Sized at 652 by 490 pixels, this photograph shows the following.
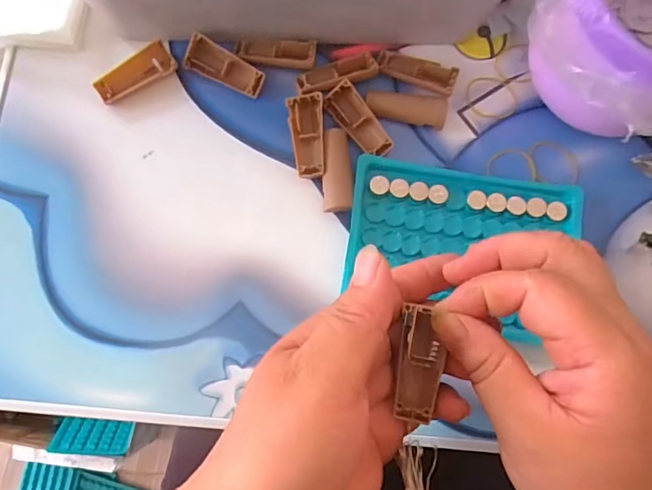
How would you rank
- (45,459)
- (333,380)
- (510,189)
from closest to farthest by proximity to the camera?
(333,380) → (510,189) → (45,459)

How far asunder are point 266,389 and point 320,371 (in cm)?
2.0

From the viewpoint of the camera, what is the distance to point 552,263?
7.53 inches

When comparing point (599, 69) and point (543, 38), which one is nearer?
point (599, 69)

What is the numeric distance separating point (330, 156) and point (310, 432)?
0.172 meters

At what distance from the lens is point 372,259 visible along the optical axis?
18.6 centimetres

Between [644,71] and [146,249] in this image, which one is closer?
[644,71]

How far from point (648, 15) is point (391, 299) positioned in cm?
24.2

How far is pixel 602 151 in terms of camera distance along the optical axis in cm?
29.9

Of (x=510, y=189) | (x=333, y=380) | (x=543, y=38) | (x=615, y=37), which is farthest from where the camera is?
(x=510, y=189)

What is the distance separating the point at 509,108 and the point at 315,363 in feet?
0.725

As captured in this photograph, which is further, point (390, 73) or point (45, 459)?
point (45, 459)

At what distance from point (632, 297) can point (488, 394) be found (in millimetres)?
155

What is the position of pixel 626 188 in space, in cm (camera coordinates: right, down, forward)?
(18.4, -3.4, 29.7)

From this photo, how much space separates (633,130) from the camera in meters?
0.246

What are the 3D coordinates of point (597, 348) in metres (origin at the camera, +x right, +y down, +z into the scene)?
(0.093, 0.035, 0.166)

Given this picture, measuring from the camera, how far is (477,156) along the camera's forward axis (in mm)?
297

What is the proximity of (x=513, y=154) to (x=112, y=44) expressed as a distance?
0.855 feet

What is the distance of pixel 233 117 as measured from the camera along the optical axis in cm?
30.0

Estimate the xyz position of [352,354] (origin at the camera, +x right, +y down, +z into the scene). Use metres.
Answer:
(0.009, 0.038, 0.169)

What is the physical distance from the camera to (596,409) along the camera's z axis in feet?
0.541

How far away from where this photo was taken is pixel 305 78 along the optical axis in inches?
11.70

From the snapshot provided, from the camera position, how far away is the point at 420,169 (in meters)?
0.290
